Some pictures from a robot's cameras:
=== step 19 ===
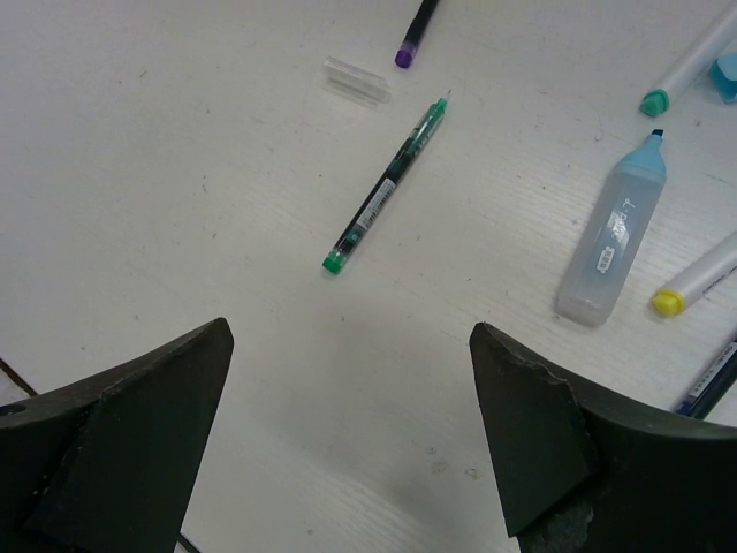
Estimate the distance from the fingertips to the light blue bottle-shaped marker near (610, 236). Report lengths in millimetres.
approx. 136 mm
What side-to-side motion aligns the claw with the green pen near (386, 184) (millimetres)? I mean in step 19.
right: 15 mm
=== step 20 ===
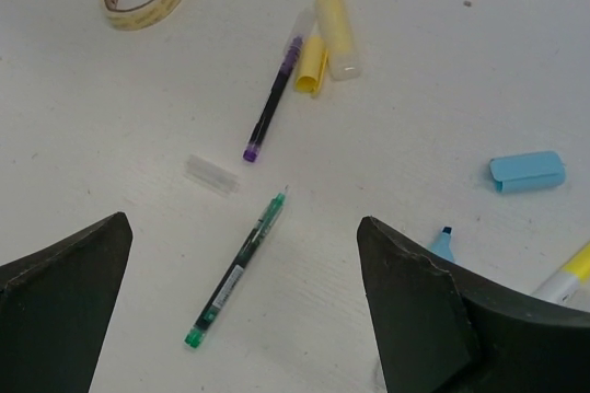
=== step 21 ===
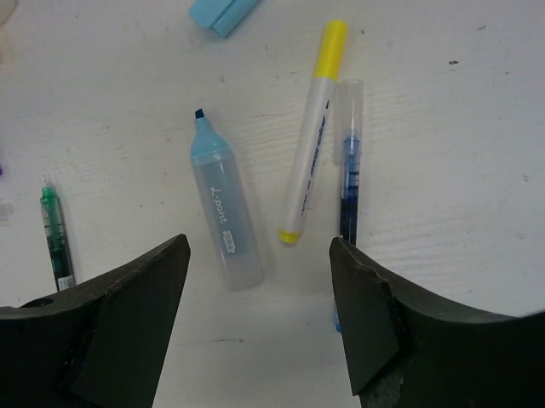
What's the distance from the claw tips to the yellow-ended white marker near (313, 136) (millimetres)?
approx. 75 mm
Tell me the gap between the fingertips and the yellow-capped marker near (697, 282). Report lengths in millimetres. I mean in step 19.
approx. 163 mm
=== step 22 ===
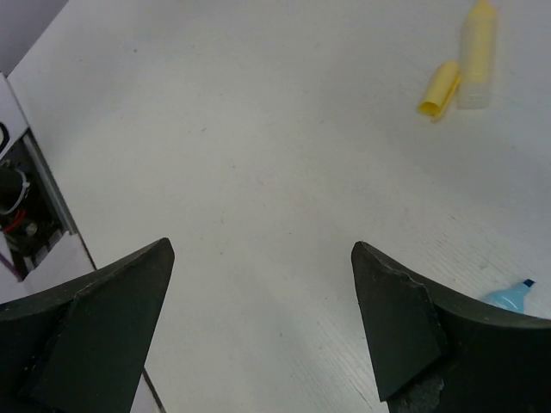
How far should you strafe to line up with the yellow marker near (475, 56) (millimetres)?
right: 163 mm
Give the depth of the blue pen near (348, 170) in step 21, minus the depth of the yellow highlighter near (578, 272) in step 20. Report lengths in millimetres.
-64 mm
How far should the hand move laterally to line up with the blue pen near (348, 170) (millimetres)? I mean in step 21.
right: 48 mm
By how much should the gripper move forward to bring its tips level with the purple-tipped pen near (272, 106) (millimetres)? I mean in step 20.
approx. 168 mm
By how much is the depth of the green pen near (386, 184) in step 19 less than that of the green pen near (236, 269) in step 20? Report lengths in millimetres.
39 mm
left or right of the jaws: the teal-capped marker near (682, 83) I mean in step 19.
right
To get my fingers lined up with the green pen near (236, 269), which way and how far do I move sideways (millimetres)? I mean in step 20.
left: 10 mm
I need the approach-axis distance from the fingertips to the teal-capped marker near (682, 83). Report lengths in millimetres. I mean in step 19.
approx. 144 mm
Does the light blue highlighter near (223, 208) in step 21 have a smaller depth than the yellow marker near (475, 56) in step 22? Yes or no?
yes
